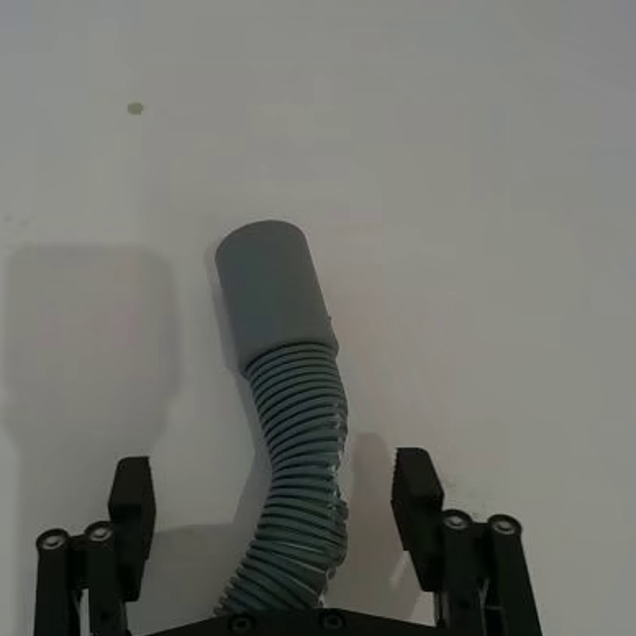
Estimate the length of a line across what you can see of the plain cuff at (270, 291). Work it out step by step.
Physical span ≈ 2.8 cm
Edge pixels: (224, 302), (318, 280)
Span in pixels = √((318 − 224)² + (302 − 280)²) = 97 px
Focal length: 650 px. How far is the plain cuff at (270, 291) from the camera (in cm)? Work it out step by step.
Depth = focal length × physical span ÷ span in pixels = 650 × 2.8 ÷ 97 = 18.8 cm
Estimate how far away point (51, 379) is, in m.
0.198
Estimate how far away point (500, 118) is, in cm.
25.6
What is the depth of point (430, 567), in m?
0.152
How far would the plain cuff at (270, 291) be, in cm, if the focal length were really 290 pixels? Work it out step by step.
Depth = focal length × physical span ÷ span in pixels = 290 × 2.8 ÷ 97 = 8.4 cm
